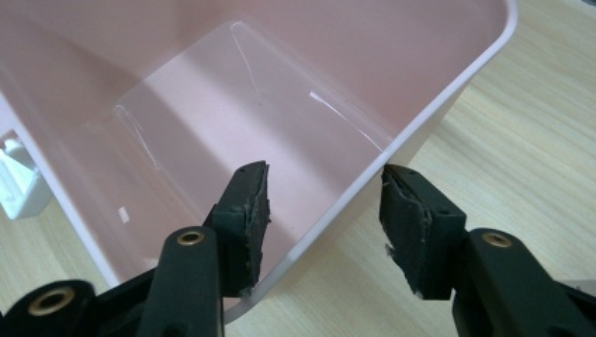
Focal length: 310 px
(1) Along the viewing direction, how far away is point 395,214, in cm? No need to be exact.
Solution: roughly 9 cm
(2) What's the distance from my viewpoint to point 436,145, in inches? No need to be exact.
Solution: roughly 9 in
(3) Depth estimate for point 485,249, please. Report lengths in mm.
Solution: roughly 64 mm
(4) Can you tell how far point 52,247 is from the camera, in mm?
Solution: roughly 213 mm
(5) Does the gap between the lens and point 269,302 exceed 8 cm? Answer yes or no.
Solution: yes
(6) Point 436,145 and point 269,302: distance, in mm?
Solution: roughly 159 mm
